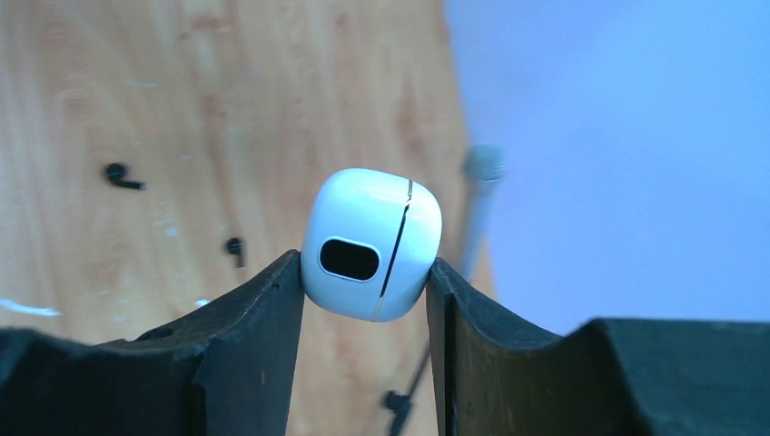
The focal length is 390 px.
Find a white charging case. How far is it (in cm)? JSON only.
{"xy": [372, 242], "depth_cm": 11.9}
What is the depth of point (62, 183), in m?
0.295
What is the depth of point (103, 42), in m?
0.323
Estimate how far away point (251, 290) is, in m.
0.106
